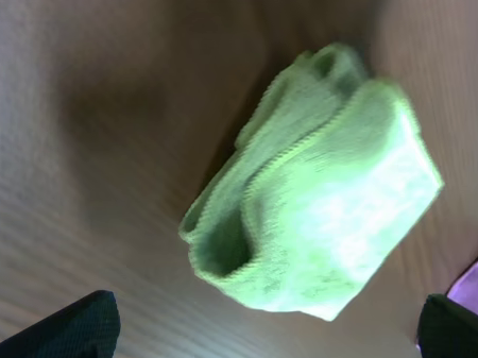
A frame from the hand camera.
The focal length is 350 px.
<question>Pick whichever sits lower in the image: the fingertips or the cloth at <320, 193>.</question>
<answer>The fingertips.</answer>
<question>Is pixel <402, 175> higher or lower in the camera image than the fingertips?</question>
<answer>Higher.</answer>
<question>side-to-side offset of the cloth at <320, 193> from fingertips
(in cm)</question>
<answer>Right: 2.9 cm.</answer>
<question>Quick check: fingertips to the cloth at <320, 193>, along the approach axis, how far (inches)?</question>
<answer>3.5 in.</answer>
